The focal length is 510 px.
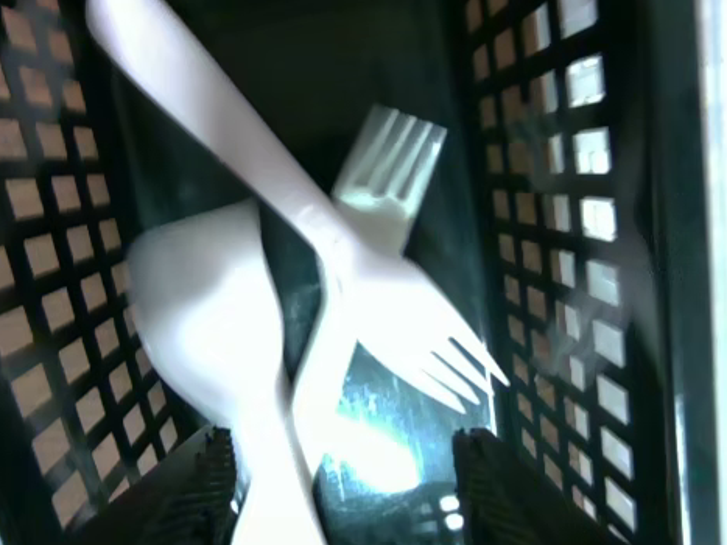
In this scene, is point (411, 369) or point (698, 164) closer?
point (698, 164)

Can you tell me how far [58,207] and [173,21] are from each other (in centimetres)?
5.8

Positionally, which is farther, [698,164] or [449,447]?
[449,447]

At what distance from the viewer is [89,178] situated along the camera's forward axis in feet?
0.410

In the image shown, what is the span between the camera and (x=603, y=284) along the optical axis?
0.099 meters

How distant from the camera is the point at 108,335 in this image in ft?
0.400

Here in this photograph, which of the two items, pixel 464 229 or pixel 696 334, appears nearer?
pixel 696 334

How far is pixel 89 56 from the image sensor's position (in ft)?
0.427

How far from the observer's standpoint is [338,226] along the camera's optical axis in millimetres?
139

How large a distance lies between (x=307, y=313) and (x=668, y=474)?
0.330 ft

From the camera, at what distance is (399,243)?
145mm

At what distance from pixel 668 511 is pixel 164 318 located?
0.389ft

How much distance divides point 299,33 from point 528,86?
6.8cm

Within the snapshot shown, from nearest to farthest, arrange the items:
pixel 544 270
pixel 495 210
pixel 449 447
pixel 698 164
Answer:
pixel 698 164
pixel 544 270
pixel 495 210
pixel 449 447

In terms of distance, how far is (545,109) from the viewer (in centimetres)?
10.7

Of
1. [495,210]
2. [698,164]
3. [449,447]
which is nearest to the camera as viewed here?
[698,164]

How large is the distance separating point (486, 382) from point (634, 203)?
9.3 cm

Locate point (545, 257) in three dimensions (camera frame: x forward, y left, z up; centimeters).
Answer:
(12.0, -4.2, 0.3)

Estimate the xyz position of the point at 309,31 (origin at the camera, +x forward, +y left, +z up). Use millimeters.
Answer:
(144, 16, 69)

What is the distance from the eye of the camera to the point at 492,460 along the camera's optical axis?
3.04 inches

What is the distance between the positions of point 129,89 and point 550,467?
158 millimetres

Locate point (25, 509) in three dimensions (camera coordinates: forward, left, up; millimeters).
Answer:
(88, 62, -43)

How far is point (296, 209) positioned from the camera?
137 millimetres
